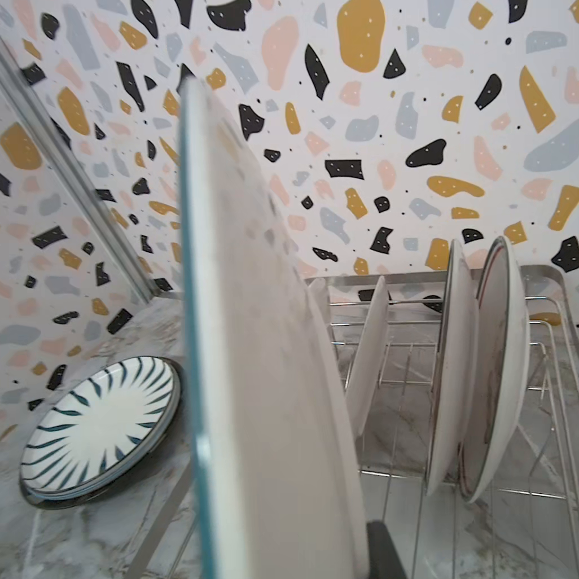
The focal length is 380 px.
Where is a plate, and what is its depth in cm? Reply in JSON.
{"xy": [504, 384], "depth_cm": 22.5}
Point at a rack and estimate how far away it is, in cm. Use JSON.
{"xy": [530, 577], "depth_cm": 29.8}
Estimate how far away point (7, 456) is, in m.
0.551
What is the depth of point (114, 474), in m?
0.432
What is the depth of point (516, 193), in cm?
42.9
